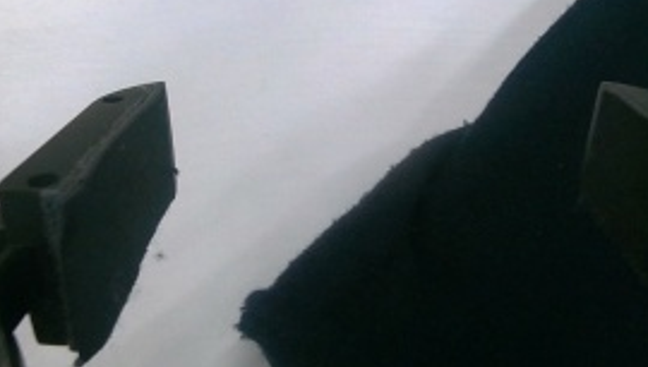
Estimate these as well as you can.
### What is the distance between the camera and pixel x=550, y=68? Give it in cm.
15.9 centimetres

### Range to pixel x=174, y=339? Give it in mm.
153 millimetres

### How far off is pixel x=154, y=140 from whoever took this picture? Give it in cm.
9.7 centimetres

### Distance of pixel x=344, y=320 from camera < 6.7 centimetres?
no

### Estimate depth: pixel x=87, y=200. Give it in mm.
75 millimetres

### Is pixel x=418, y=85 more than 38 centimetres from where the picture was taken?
no

